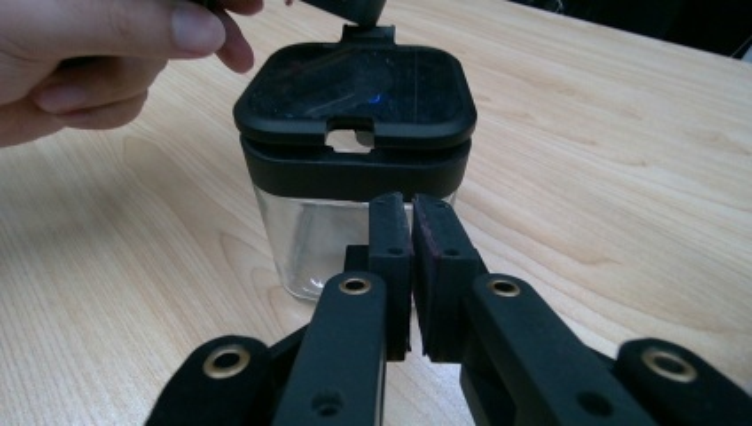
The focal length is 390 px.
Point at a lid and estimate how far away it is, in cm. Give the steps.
Pixel: (366, 84)
Edges: (251, 83), (469, 90)
Size in the image = sqrt((469 - 251)**2 + (90 - 83)**2) = 218 px
True size ~ 7.4 cm
Depth = focal length * true size / size in the image = 390 * 7.4 / 218 = 13.2 cm
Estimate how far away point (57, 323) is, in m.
0.162
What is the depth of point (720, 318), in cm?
16.6
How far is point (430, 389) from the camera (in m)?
0.144
